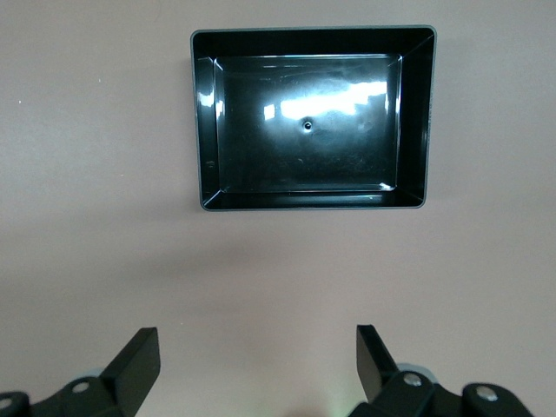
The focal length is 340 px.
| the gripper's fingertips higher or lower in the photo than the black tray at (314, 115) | Lower |
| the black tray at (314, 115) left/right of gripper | Right |
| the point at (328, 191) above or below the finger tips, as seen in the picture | Above |
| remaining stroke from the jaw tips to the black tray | 41 centimeters |
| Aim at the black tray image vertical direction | Up |
